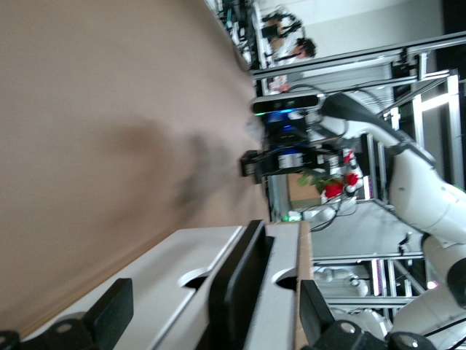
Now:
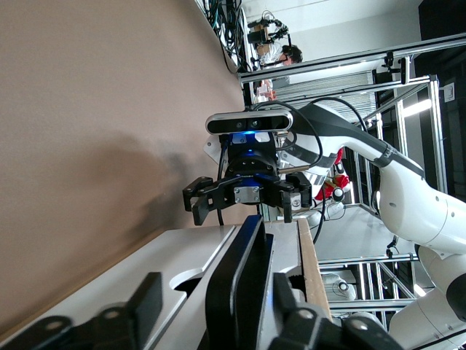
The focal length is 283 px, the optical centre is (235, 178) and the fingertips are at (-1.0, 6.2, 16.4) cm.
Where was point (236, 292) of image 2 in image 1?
[234, 293]
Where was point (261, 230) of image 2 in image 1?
[262, 233]
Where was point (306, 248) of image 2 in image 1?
[303, 251]
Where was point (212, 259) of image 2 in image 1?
[219, 258]
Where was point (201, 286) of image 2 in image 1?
[206, 284]
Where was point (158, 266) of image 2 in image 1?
[167, 266]
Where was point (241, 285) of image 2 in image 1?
[240, 285]
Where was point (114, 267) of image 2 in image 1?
[124, 268]
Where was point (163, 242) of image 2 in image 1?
[174, 242]
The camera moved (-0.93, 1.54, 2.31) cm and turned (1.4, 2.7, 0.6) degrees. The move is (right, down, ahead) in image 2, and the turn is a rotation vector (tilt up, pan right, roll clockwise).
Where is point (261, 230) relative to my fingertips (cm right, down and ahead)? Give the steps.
Match in image 1: (262, 233)
Lens distortion: small, but there's too little parallax to triangulate reliably
Depth by eye ≈ 24.7 cm
Right of the camera = (x − centre x) × depth ÷ focal length = (261 − 235) × 24.7 ÷ 283 = 2.3 cm
Down from the camera = (y − centre y) × depth ÷ focal length = (230 − 178) × 24.7 ÷ 283 = 4.5 cm
From the fingertips = (right, down, depth) − fingertips = (2.3, 4.5, 24.7) − (-1.0, 6.2, 16.4) = (3.3, -1.7, 8.3) cm
Would closing now pinch that exact spot? no
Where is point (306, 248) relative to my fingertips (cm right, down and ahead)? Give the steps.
Match in image 1: (303, 251)
Lens distortion: small
Without the rotation = (303, 251) rotated by (-1.4, -2.7, -0.6) degrees = (290, 257)
Parallax in x = 290 − 306 = -16 px
Pixels from centre = 290 − 235 = 55 px
Depth = (focal length × move right − pixels from centre × move ahead) ÷ parallax = (283 × (-0.93) − 55 × 2.31) ÷ (-16) = (-263.19 − 127.05) ÷ (-16) = -390.24 ÷ (-16) = 24.4 cm
Right of the camera = (x − centre x) × depth ÷ focal length = (306 − 235) × 24.4 ÷ 283 = 6.1 cm
Down from the camera = (y − centre y) × depth ÷ focal length = (248 − 178) × 24.4 ÷ 283 = 6.0 cm
From the fingertips = (right, down, depth) − fingertips = (6.1, 6.0, 24.4) − (-1.0, 6.2, 16.4) = (7.1, -0.2, 8.0) cm
Would closing now pinch that exact spot? no
